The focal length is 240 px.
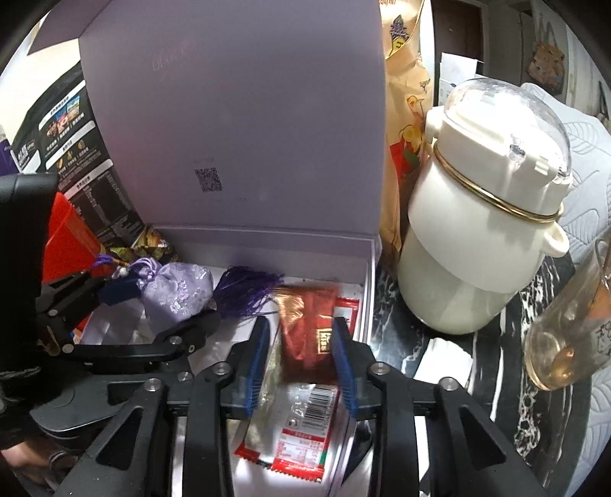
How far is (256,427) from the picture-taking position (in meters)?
0.124

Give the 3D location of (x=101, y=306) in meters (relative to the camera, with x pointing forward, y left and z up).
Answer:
(0.155, 0.182, -0.041)

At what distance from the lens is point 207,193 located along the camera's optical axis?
0.153 m

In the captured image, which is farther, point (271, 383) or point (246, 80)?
point (271, 383)

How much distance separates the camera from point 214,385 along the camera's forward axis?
6.5 centimetres

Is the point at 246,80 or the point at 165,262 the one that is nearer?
the point at 246,80

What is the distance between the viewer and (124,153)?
13.9 cm

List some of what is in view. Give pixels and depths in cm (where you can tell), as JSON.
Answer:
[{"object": "red snack packet", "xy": [309, 329], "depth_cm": 14.7}, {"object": "lavender box", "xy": [369, 275]}, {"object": "cluttered desk", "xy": [488, 351], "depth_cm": 13.4}]

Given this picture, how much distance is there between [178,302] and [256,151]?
0.325ft

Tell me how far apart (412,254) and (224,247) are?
0.482 feet

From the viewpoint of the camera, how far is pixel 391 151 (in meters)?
0.107

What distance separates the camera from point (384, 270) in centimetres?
18.9

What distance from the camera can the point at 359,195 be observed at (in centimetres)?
12.8

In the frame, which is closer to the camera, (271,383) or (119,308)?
(271,383)

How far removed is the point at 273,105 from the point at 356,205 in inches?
2.88

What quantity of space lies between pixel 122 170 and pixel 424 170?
232mm

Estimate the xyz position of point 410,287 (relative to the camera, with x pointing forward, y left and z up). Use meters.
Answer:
(0.150, -0.076, -0.018)

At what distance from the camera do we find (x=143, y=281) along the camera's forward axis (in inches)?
5.70
